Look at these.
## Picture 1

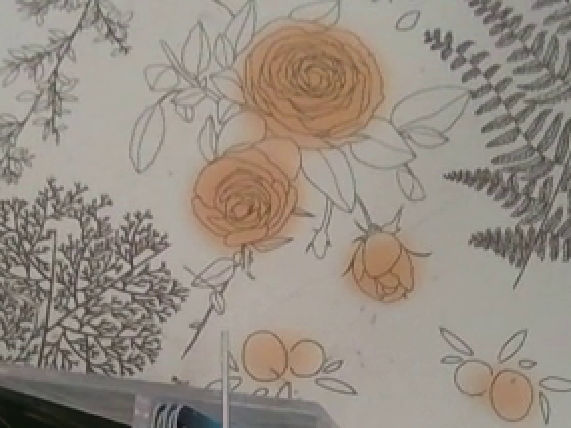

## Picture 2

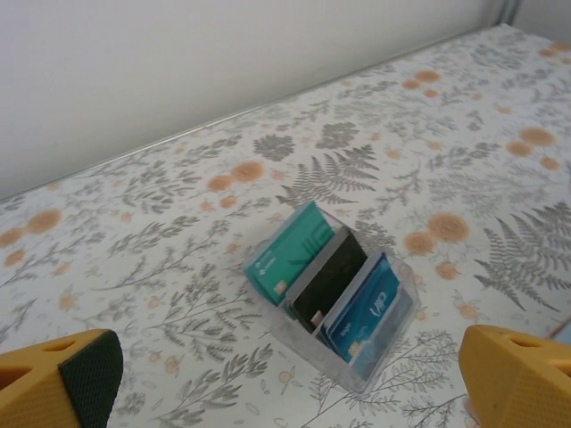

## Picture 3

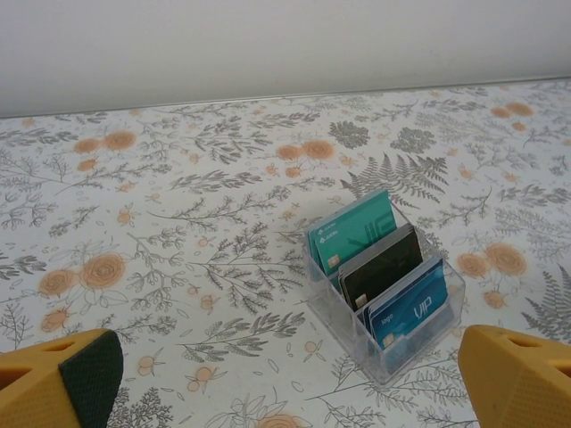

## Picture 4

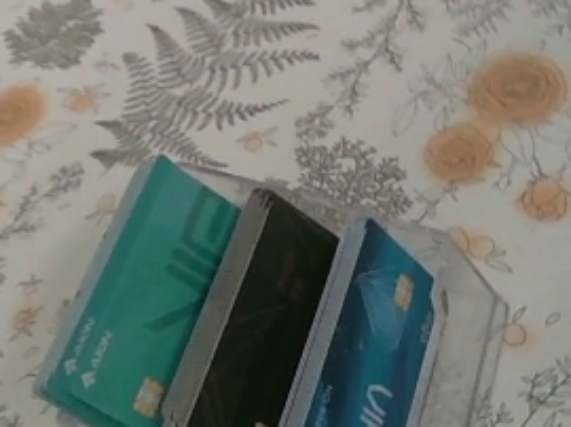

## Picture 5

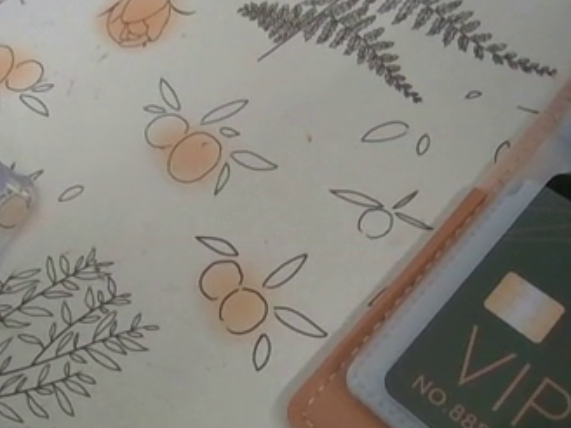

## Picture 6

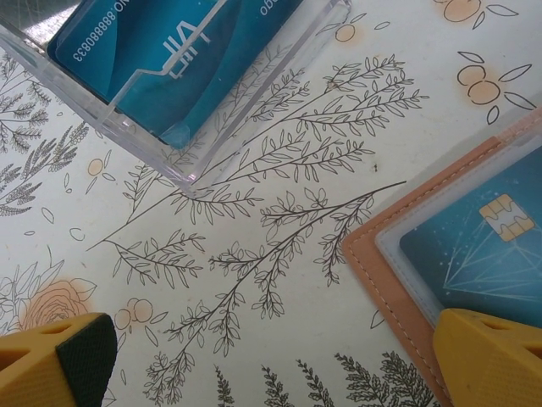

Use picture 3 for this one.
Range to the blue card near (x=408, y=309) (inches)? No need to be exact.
11 in

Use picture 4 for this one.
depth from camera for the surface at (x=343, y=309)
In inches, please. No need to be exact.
11 in

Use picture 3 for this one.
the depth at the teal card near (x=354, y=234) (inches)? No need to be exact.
12 in

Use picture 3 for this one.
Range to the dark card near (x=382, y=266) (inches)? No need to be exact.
11 in

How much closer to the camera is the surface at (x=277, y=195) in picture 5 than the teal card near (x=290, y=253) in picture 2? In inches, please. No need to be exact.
6 in

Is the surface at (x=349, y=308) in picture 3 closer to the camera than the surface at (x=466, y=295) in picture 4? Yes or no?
yes

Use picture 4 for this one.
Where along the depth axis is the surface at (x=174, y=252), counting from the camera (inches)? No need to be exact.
11 in

